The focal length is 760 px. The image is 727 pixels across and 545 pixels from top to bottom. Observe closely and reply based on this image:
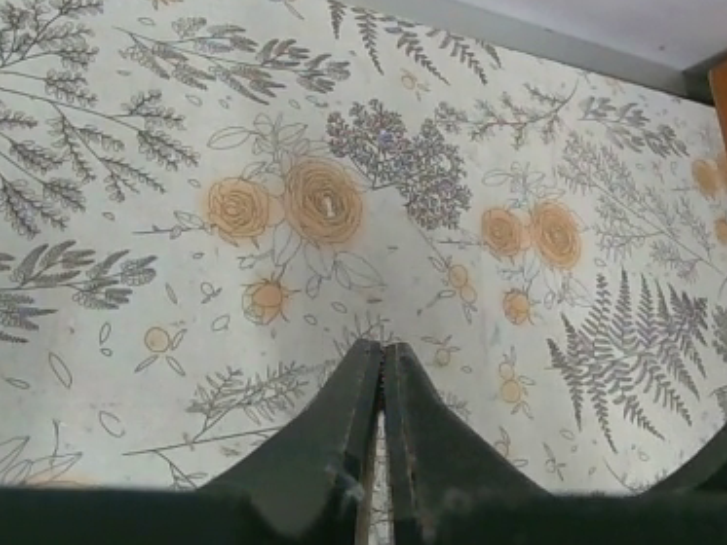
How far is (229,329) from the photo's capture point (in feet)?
0.959

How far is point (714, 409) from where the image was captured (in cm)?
45.1

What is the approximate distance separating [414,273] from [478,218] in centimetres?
5.5

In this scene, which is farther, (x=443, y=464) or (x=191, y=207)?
(x=191, y=207)

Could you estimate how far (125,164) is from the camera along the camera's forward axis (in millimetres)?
287

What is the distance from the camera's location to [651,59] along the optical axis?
54.9 centimetres

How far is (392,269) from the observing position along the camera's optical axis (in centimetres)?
34.4

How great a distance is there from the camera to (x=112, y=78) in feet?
0.963

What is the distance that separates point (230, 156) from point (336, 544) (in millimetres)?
271

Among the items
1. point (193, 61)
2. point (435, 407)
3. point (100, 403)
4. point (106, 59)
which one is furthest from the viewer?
point (193, 61)

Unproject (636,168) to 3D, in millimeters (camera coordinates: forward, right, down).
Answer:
(474, 173, -66)

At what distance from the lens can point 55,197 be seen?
269mm

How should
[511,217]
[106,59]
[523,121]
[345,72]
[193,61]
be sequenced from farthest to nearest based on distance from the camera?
1. [523,121]
2. [511,217]
3. [345,72]
4. [193,61]
5. [106,59]

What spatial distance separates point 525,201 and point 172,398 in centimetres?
22.1

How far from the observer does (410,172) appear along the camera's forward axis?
0.366m

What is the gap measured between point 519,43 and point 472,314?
188mm

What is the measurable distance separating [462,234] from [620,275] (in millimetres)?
119

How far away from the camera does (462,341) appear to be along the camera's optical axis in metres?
0.355

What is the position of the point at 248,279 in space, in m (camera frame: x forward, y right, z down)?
(0.302, -0.045, 0.003)

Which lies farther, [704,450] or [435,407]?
[704,450]

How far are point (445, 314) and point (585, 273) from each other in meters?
0.109

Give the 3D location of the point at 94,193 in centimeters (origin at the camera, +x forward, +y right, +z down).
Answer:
(27.7, -9.7, -2.9)
